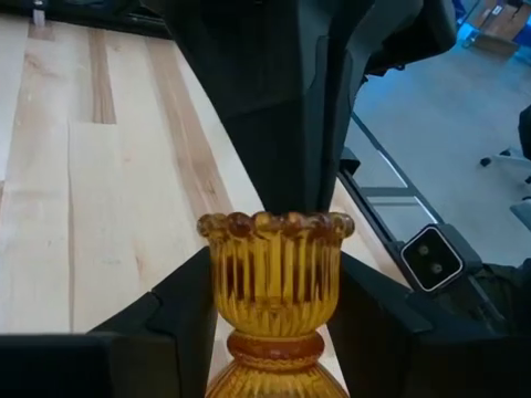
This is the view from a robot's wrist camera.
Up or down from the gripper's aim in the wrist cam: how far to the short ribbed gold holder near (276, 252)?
Up 1.7 cm
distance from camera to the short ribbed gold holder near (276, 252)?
8.2 cm
